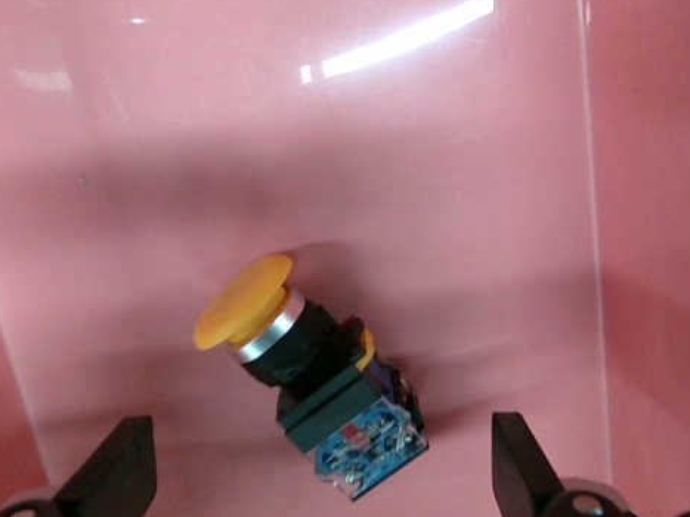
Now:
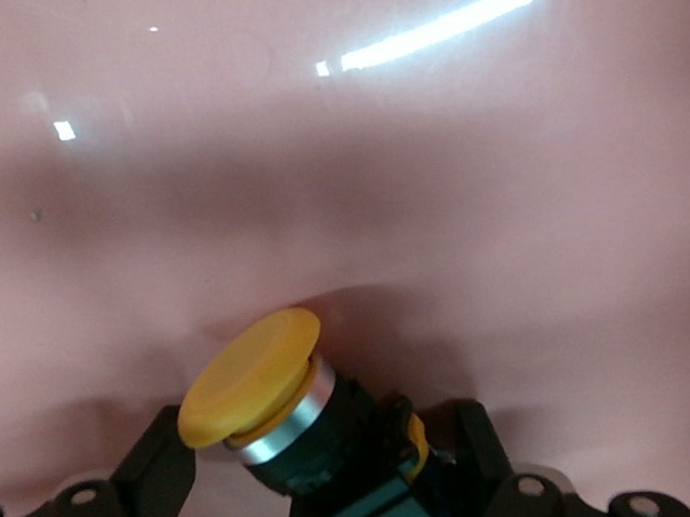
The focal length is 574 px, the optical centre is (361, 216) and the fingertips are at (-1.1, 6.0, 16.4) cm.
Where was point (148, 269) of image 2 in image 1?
[169, 235]
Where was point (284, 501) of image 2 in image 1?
[272, 397]
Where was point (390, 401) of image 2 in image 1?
[348, 322]
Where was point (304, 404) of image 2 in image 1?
[281, 317]
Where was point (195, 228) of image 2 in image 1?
[205, 202]
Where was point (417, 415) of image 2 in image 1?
[367, 330]
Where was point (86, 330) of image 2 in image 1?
[120, 289]
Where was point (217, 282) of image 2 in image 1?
[221, 243]
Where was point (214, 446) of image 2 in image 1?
[219, 349]
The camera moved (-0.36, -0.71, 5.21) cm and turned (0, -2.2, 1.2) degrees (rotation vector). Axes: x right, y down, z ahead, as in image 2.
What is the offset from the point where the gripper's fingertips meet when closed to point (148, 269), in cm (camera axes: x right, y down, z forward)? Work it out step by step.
In image 1: (169, 235)
Lens distortion: small
With the camera's turn undone = (169, 235) rotated by (0, 2.2, -1.2) degrees = (194, 239)
Parallax in x = 194 - 148 = 46 px
Pixels from centre = 194 - 361 = -167 px
Depth = (focal length * move right - pixels from centre * move ahead) / parallax = (574 * (-0.36) - (-167) * 5.21) / 46 = (-206.64 - (-870.07)) / 46 = 663.43 / 46 = 14.4 cm
Right of the camera = (x - centre x) * depth / focal length = (148 - 361) * 14.4 / 574 = -5.3 cm
Down from the camera = (y - centre y) * depth / focal length = (269 - 216) * 14.4 / 574 = 1.3 cm
From the fingertips = (right, down, depth) - fingertips = (-5.3, 1.3, 14.4) - (-1.1, 6.0, 16.4) = (-4.2, -4.7, -2.0) cm
Between the fingers? no
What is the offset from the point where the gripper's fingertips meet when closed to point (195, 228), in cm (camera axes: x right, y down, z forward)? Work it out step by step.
In image 1: (205, 202)
Lens distortion: small
With the camera's turn undone = (205, 202) rotated by (0, 2.2, -1.2) degrees = (228, 205)
Parallax in x = 228 - 195 = 33 px
Pixels from centre = 228 - 361 = -133 px
Depth = (focal length * move right - pixels from centre * move ahead) / parallax = (574 * (-0.36) - (-133) * 5.21) / 33 = (-206.64 - (-692.93)) / 33 = 486.29 / 33 = 14.7 cm
Right of the camera = (x - centre x) * depth / focal length = (195 - 361) * 14.7 / 574 = -4.3 cm
Down from the camera = (y - centre y) * depth / focal length = (228 - 216) * 14.7 / 574 = 0.3 cm
From the fingertips = (right, down, depth) - fingertips = (-4.3, 0.3, 14.7) - (-1.1, 6.0, 16.4) = (-3.2, -5.7, -1.7) cm
Between the fingers? no
